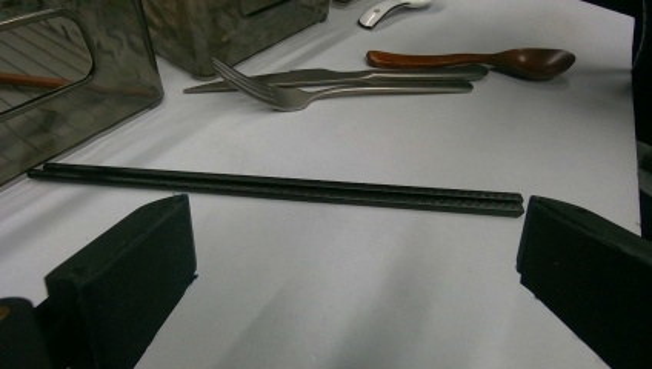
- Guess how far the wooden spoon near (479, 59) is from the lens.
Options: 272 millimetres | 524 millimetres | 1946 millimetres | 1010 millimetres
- 272 millimetres
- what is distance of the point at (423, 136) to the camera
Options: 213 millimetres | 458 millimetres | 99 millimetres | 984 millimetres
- 213 millimetres
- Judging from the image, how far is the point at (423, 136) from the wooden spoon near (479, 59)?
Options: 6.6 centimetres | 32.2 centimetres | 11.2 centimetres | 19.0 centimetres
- 11.2 centimetres
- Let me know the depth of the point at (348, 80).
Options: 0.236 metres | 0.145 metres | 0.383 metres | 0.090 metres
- 0.236 metres
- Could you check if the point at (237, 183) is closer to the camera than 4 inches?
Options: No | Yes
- No
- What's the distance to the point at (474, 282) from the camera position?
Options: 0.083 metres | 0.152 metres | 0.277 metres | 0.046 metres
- 0.152 metres
